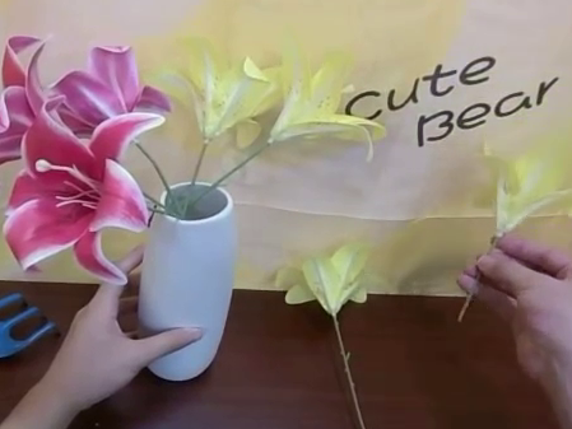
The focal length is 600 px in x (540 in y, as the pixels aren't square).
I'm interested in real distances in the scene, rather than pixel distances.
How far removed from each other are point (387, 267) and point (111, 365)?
0.385 metres

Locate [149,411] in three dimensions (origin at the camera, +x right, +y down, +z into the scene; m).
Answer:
(-0.131, 0.214, 0.560)

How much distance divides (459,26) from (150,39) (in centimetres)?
25.1

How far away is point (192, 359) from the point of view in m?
0.557

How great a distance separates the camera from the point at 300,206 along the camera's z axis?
66.0cm

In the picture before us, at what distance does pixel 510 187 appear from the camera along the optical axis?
57.3 cm

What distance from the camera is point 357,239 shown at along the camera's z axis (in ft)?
2.276

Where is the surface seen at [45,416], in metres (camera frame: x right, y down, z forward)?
(-0.178, 0.167, 0.413)

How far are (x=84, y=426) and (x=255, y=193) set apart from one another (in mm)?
314

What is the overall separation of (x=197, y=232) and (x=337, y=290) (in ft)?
0.831

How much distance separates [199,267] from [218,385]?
196mm

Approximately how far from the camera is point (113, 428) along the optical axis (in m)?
0.531

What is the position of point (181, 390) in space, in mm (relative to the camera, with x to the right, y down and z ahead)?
(-105, 200, 595)

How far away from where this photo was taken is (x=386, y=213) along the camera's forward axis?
68.2cm

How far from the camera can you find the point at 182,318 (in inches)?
20.30

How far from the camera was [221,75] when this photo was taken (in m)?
0.501

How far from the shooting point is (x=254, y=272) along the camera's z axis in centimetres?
70.3
